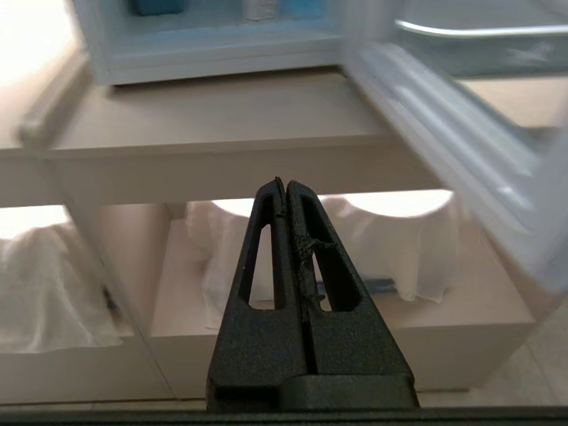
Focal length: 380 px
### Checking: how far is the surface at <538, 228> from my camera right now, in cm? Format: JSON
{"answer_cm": 27.2}

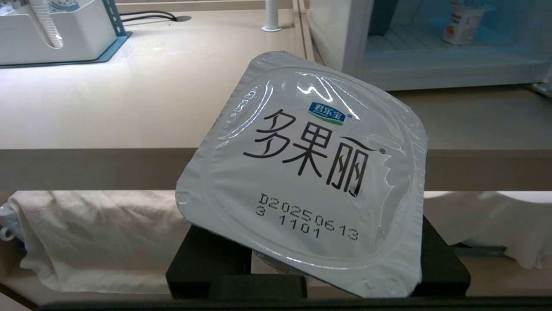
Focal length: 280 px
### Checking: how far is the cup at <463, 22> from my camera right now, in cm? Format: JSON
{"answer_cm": 47.7}

